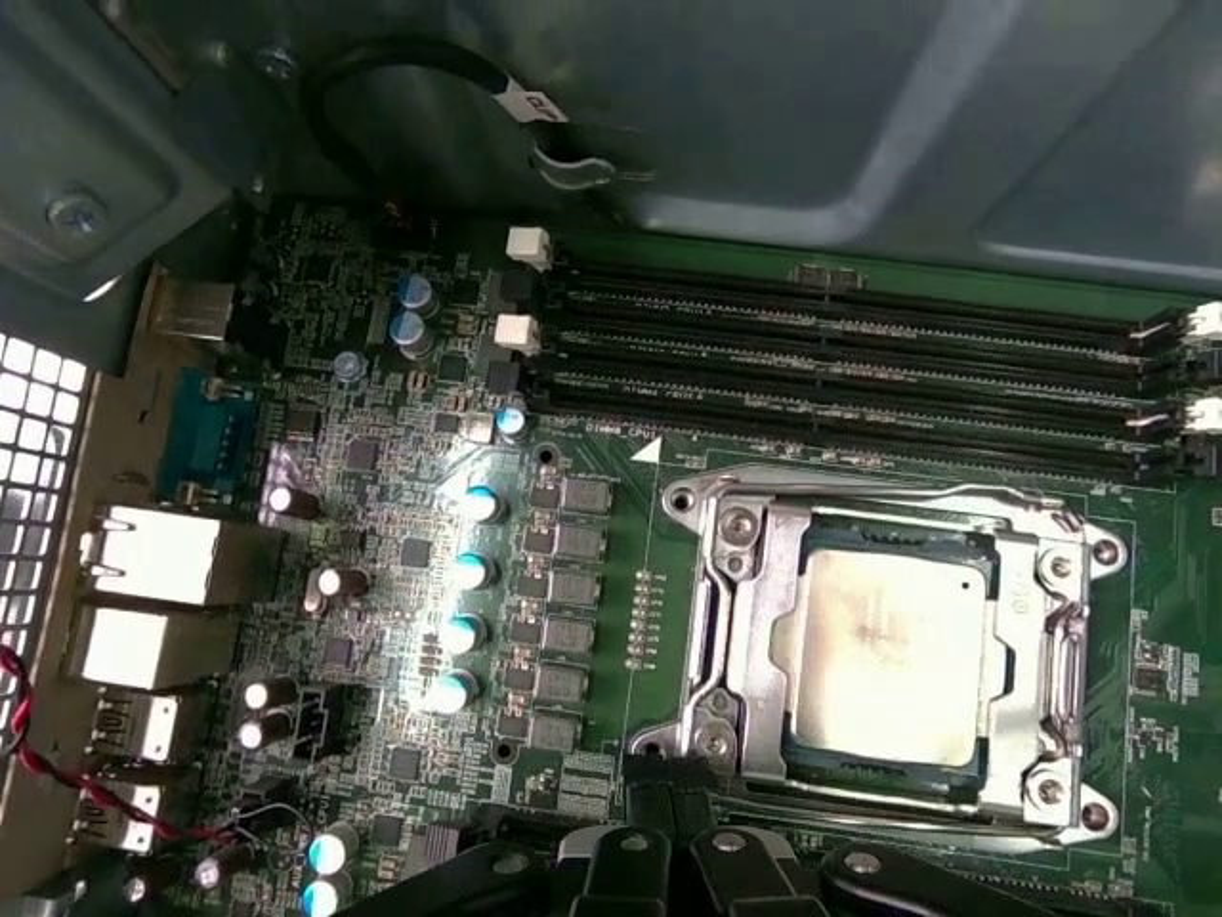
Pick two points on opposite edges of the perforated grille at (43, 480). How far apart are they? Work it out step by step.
True span ≈ 5.0 cm
Edge pixels: (43, 350), (43, 619)
Span in pixels = 619 - 350 = 269 px
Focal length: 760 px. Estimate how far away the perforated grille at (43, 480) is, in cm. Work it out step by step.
Depth = focal length · true span / span in pixels = 760 · 5.0 / 269 = 14.1 cm
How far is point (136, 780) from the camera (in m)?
0.154
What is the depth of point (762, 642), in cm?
16.1
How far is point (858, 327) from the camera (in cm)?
17.5
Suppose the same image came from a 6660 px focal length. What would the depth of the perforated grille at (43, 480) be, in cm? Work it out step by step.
Depth = focal length · true span / span in pixels = 6660 · 5.0 / 269 = 123.8 cm
